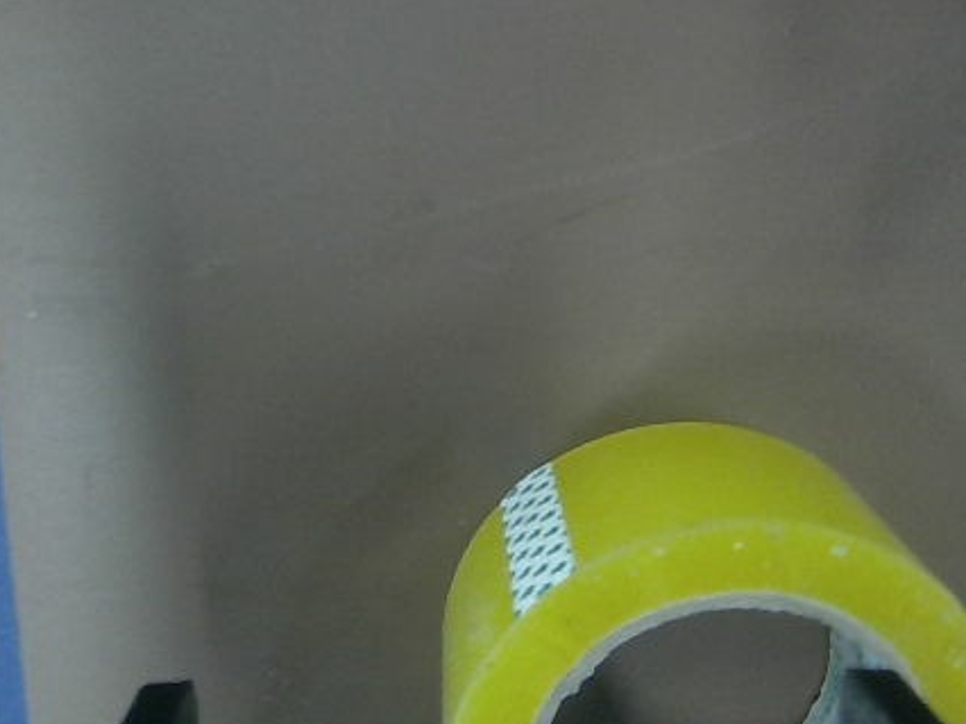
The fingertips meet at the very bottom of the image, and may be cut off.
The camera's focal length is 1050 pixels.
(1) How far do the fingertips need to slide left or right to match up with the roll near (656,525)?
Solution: 29 mm right
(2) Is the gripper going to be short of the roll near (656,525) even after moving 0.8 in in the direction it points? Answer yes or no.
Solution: yes
